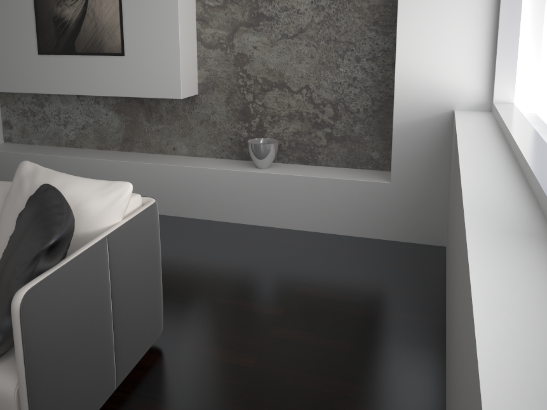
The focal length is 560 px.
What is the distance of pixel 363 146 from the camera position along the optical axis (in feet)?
12.7

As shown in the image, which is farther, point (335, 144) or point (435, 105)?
point (335, 144)

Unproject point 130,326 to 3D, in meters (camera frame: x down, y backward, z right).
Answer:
(0.47, -2.22, -0.55)

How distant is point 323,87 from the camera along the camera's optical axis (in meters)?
3.81

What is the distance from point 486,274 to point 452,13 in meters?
2.39

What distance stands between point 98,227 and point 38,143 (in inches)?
116

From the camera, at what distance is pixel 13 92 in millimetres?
4228

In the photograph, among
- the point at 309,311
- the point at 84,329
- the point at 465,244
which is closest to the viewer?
the point at 465,244

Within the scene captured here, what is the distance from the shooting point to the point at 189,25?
150 inches

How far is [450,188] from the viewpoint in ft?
11.1

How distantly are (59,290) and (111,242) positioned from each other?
0.32 meters

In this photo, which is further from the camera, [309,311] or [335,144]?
[335,144]

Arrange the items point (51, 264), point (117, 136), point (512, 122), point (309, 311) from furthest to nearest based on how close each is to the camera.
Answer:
1. point (117, 136)
2. point (309, 311)
3. point (512, 122)
4. point (51, 264)

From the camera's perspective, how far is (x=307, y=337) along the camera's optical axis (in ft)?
8.60

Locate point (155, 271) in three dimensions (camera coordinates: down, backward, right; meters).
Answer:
(0.28, -2.40, -0.50)

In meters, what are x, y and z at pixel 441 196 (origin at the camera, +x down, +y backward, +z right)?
(-0.06, -3.53, 1.04)

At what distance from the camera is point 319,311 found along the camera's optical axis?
2.85m

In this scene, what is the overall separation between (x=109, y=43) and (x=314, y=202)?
1.84 meters

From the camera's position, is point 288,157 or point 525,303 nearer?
point 525,303

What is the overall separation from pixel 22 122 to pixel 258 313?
118 inches

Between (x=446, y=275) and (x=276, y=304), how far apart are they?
3.03 ft

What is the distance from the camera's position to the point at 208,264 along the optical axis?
11.0 feet

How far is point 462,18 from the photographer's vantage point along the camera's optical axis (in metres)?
3.17
